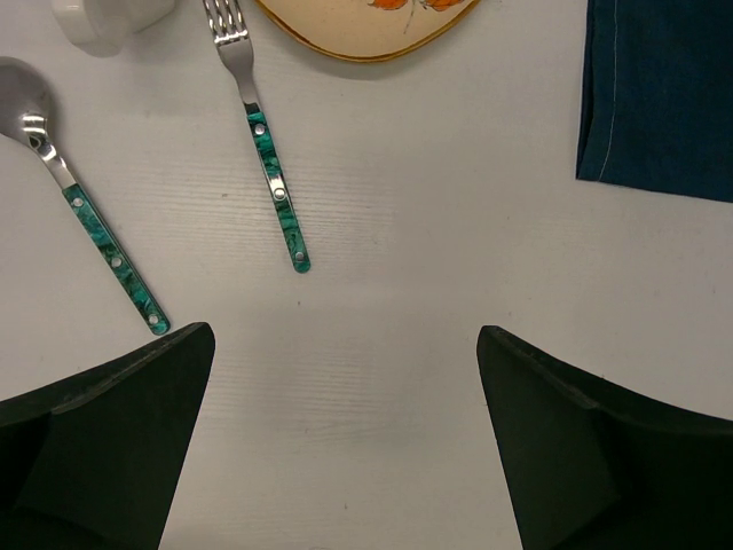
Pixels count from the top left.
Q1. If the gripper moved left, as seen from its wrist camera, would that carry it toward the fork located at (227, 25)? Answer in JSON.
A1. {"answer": "yes"}

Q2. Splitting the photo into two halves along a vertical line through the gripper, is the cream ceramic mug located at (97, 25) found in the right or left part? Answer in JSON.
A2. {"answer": "left"}

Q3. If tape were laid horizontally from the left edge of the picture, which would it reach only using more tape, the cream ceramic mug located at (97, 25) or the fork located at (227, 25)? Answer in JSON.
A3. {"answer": "the fork"}

